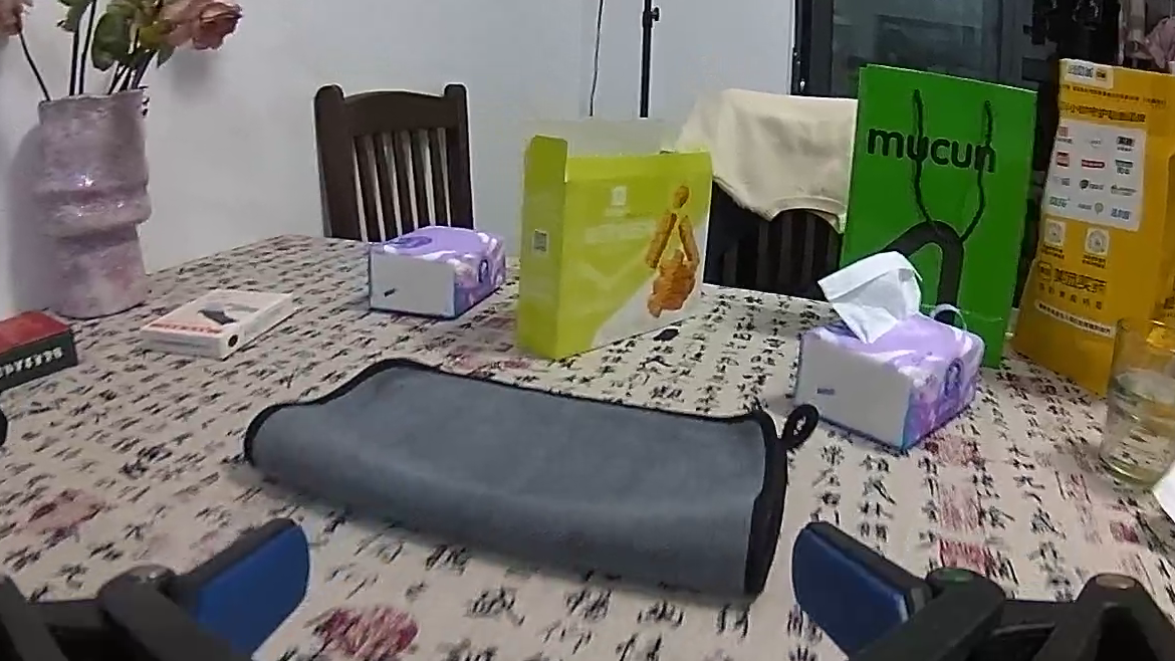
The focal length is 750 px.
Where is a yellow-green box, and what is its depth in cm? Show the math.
Pixel: (615, 213)
Opposite edges: (609, 341), (620, 123)
Size in the image = √((620 − 609)² + (341 − 123)²) = 218 px
Actual size ≈ 19.3 cm
Distance from the camera = focal length × actual size / size in the image = 750 × 19.3 / 218 = 66.4 cm
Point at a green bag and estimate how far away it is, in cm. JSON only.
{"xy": [939, 145], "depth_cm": 59.7}
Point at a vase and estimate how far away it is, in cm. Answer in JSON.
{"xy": [90, 190], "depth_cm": 65.2}
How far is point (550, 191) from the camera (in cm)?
58.2
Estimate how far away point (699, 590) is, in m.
0.33
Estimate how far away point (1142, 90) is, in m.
0.47
